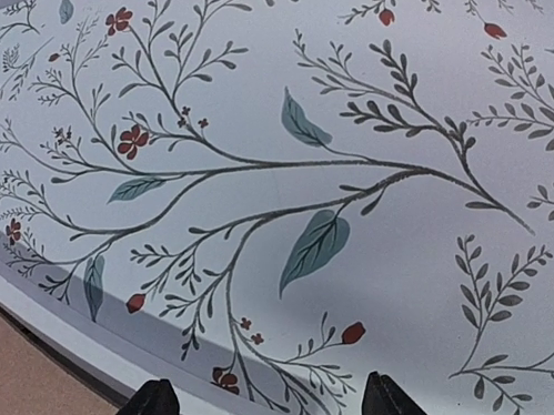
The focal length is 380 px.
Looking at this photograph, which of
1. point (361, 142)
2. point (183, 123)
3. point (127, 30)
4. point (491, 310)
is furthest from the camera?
point (127, 30)

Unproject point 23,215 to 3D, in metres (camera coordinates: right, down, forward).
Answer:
(-0.132, 0.005, 0.168)

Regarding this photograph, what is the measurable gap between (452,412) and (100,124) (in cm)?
18.6

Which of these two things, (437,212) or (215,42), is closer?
(437,212)

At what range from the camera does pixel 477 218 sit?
0.113 meters

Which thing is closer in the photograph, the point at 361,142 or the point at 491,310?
the point at 491,310

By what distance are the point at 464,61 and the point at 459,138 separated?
0.102ft

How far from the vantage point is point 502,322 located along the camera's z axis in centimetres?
10.5

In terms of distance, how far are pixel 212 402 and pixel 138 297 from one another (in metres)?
0.053

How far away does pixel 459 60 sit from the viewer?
0.122 metres

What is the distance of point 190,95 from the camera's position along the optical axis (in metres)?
0.150

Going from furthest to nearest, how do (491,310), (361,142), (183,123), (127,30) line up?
1. (127,30)
2. (183,123)
3. (361,142)
4. (491,310)

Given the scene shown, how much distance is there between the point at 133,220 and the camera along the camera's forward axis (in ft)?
0.482

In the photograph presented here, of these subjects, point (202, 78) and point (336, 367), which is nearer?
point (336, 367)

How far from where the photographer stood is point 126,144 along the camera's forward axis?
15.5cm

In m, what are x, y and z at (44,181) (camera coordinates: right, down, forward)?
(-0.117, -0.013, 0.167)

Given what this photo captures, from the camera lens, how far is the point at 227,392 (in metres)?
0.123

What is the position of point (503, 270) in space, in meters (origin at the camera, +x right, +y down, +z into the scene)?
(0.074, 0.020, 0.107)

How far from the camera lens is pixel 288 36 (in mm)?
142

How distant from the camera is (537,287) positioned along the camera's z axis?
0.103 meters

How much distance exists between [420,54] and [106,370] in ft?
0.543

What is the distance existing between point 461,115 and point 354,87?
4.0 cm

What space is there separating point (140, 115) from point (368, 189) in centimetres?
10.1
